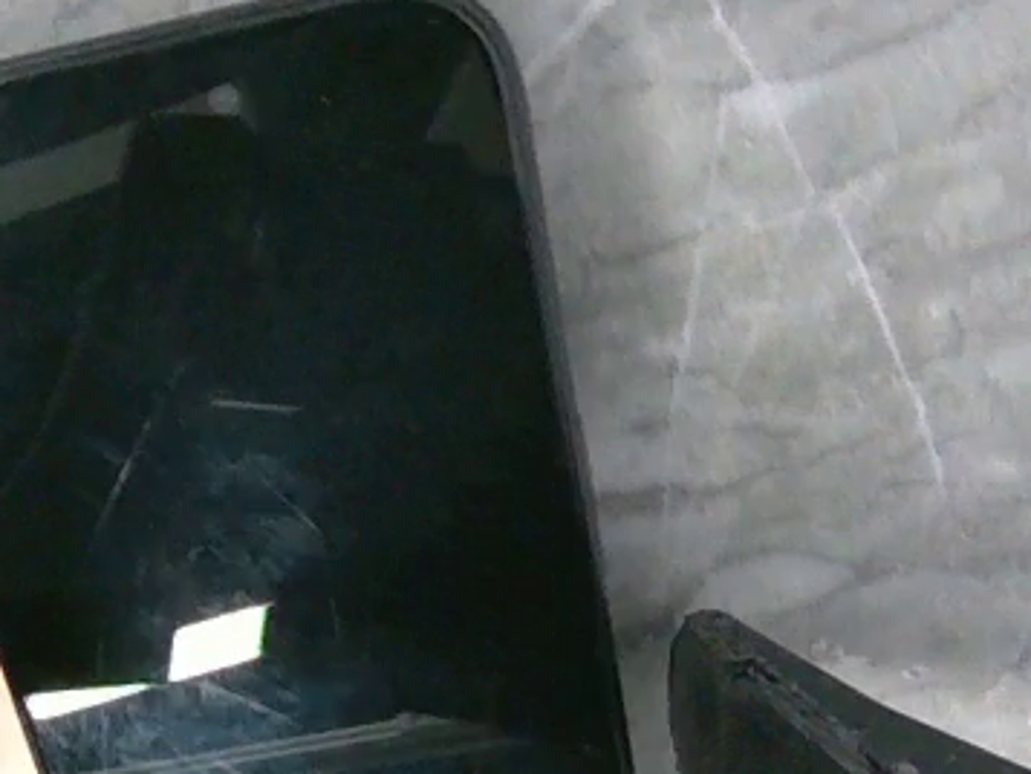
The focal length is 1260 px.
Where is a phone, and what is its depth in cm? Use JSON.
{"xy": [197, 220], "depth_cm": 12.5}
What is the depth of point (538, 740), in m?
0.141
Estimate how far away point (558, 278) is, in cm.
13.9
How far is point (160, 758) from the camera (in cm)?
14.8
